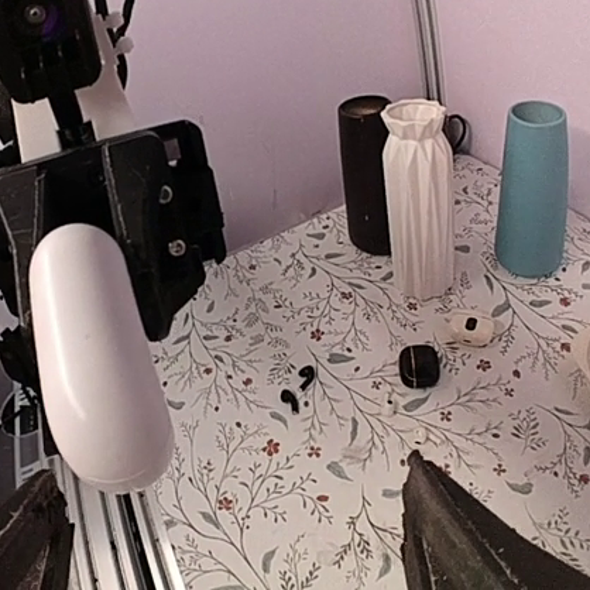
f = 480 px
(1) What forward distance along the tool axis separates the fingertips from the white ribbed vase seen at (418, 151) in cm? Tell me briefly.
Solution: Looks like 40.0 cm.
(2) To get my fingers lined up with the white ribbed vase seen at (418, 151), which way and how far do I move sideways in cm? Tell me briefly.
Solution: Should be 19.7 cm right.
